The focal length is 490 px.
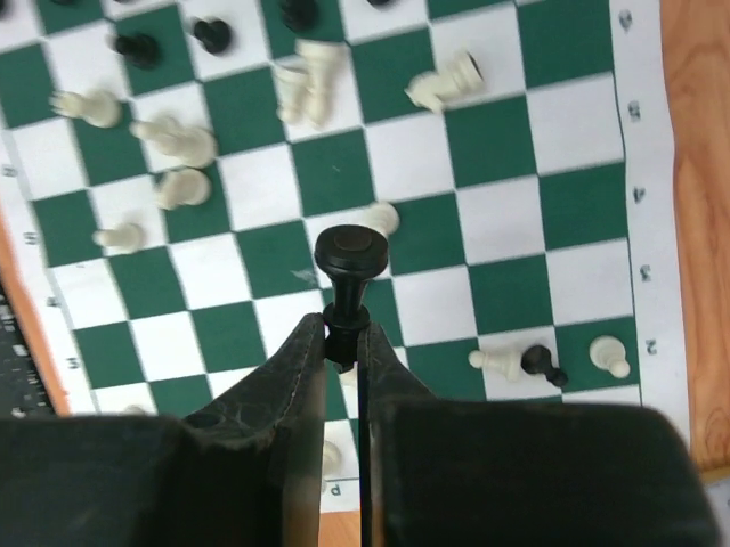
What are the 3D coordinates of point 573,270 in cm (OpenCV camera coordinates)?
(9.8, -0.1, 23.1)

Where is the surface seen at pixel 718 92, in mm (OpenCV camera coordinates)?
(150, -77, 206)

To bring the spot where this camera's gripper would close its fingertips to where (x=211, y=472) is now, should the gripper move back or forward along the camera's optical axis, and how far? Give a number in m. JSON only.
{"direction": "back", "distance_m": 0.103}

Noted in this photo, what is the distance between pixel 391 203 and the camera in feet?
0.768

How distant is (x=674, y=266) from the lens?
224mm

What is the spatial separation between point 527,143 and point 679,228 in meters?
0.080

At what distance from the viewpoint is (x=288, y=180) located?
0.781ft

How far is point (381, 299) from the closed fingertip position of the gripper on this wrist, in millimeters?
98

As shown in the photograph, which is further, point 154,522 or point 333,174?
point 333,174

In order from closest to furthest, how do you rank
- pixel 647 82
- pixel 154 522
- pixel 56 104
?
pixel 154 522 < pixel 647 82 < pixel 56 104

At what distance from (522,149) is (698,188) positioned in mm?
79

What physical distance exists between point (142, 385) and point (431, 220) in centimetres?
18.7

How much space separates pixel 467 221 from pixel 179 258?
148 mm

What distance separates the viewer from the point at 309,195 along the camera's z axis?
0.783ft

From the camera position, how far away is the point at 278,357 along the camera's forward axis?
109mm

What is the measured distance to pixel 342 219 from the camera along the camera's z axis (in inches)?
9.41

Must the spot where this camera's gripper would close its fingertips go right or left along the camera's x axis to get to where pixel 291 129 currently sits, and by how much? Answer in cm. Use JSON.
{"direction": "left", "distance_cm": 2.9}

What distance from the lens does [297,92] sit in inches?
8.66

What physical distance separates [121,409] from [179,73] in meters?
0.190

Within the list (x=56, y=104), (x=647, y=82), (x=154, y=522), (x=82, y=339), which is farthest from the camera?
(x=82, y=339)

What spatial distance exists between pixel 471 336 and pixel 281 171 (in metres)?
0.124

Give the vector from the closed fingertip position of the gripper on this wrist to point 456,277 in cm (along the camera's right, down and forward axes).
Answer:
(5.1, -1.5, 8.9)

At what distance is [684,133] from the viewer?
0.212 metres

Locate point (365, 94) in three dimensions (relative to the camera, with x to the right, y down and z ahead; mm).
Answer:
(0, -82, 224)

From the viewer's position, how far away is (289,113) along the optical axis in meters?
0.225

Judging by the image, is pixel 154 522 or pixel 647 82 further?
pixel 647 82

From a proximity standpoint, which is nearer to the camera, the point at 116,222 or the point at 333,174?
the point at 333,174
